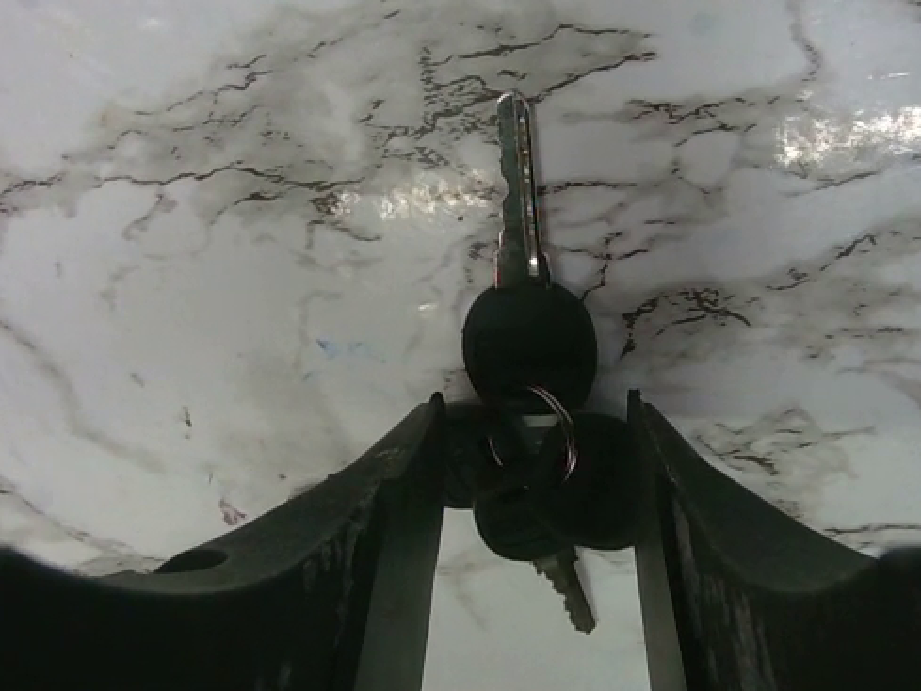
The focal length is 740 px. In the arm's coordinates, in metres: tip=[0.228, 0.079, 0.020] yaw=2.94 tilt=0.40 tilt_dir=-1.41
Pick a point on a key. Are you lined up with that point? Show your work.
Key: at (530, 334)
Where the gripper would land: (538, 415)
Offset right in the picture ≈ -0.002 m
Offset up in the picture ≈ 0.018 m
Picture right, in the arm's axes = (cos(yaw), sin(yaw)) = (cos(2.94), sin(2.94)) = (-0.980, 0.200)
Picture up, in the arm's axes = (-sin(yaw), cos(yaw)) = (-0.200, -0.980)
Move = offset right × picture right + offset up × picture up = -0.002 × (-0.980, 0.200) + 0.018 × (-0.200, -0.980) = (-0.002, -0.018) m
New position = tip + move = (0.228, 0.079) + (-0.002, -0.018) = (0.226, 0.061) m
Distance to move = √((-0.002)² + (-0.018)²) = 0.018 m
Lined up (within 0.02 m)? 0.018 < 0.02, so yes
